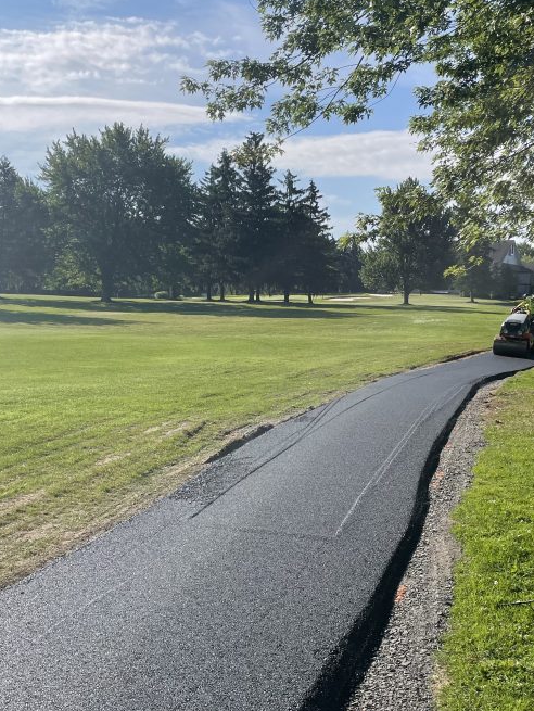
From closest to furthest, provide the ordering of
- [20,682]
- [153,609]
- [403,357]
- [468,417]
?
1. [20,682]
2. [153,609]
3. [468,417]
4. [403,357]

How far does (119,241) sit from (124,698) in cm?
6754

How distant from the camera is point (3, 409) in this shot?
13.2m

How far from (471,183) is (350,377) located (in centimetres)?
900

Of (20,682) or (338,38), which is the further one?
(338,38)

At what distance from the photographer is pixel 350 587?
5.54m

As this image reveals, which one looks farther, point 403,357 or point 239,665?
point 403,357

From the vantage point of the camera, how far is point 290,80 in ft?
33.7

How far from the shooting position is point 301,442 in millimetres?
10878

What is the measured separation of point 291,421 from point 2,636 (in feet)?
28.0

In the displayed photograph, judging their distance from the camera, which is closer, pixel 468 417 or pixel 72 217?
pixel 468 417

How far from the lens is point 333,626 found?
15.9 feet

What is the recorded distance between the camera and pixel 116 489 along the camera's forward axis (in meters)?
8.24

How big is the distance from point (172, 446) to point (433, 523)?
483cm

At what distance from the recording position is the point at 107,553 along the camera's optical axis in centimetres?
615

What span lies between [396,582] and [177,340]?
28.9 metres

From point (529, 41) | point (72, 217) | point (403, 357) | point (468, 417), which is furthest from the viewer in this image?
point (72, 217)

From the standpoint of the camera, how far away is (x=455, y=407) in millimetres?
14395

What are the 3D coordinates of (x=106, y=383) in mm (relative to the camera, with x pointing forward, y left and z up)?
(17221, 4548, -826)

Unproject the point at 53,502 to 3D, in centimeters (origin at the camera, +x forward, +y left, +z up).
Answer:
(761, 273, -188)

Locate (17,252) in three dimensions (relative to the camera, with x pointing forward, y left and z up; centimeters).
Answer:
(7261, 2945, 1200)

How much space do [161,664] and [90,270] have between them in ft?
225

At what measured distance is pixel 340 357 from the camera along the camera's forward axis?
25.5m
